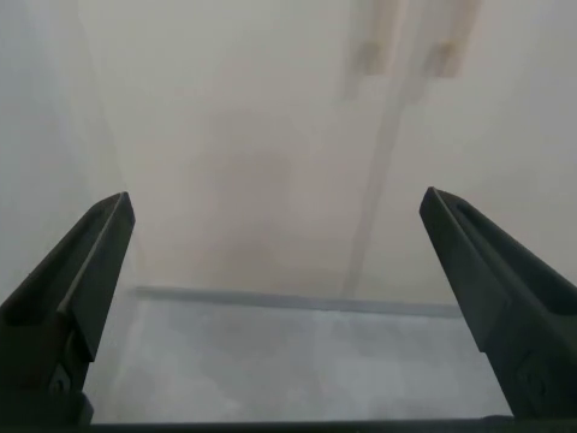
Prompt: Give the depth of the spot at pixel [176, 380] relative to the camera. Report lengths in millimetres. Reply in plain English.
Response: Measured from the camera, the spot at pixel [176, 380] is 715mm away.

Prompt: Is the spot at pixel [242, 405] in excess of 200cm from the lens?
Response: No

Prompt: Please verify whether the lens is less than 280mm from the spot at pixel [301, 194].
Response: No

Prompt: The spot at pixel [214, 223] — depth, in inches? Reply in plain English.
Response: The spot at pixel [214, 223] lies at roughly 25in from the camera.

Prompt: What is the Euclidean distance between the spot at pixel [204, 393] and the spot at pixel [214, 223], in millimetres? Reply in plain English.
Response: The spot at pixel [214, 223] lies at a distance from the spot at pixel [204, 393] of about 330mm.

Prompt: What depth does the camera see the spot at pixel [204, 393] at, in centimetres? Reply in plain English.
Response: In camera coordinates, the spot at pixel [204, 393] has a depth of 70cm.

